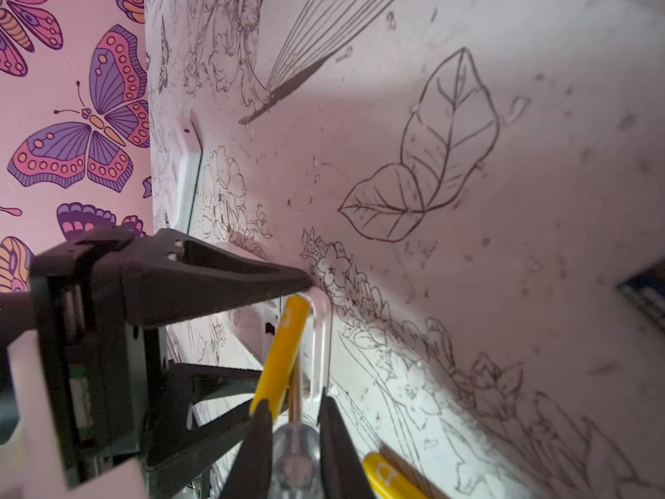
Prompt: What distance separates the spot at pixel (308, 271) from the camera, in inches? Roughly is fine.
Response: 6 in

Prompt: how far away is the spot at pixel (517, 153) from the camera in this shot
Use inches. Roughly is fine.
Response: 3 in

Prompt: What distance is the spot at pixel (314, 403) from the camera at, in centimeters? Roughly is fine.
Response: 16 cm

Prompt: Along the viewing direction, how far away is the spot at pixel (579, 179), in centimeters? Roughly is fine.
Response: 7 cm

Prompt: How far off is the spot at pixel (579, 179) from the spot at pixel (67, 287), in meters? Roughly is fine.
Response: 0.15 m

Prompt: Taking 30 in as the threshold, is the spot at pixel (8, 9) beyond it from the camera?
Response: no

